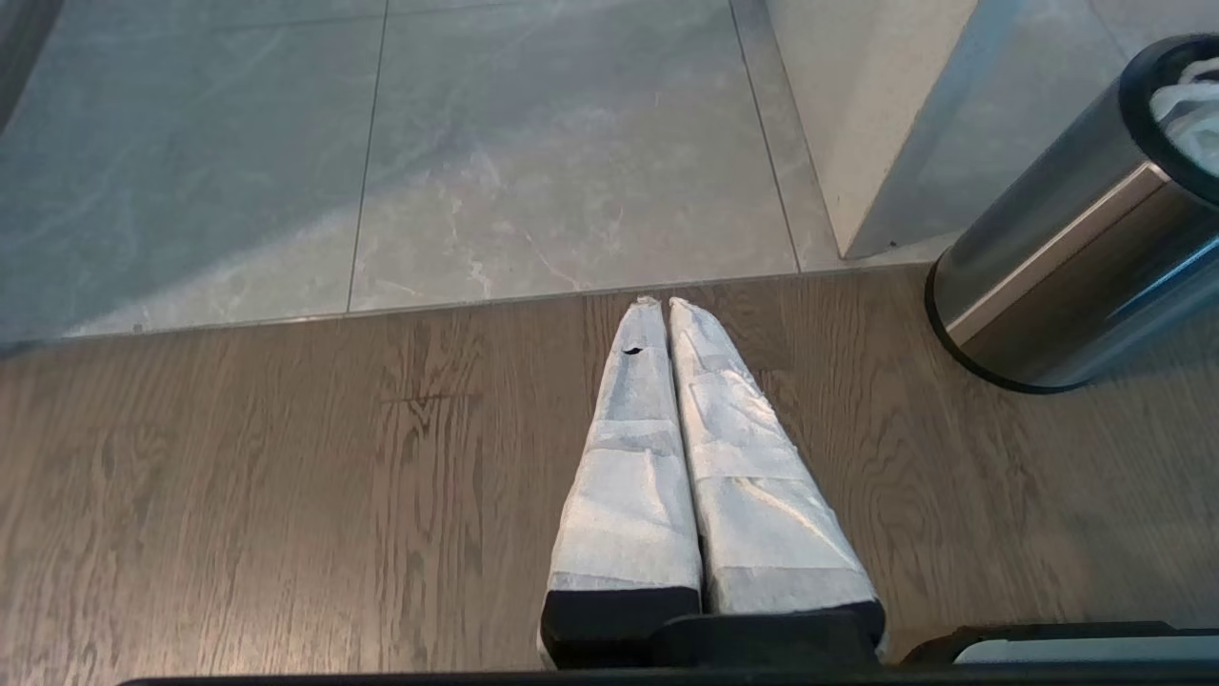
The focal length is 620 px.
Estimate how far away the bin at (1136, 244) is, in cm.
56.0
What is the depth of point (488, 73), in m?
1.017
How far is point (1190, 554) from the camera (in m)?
0.665
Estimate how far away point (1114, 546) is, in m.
0.671
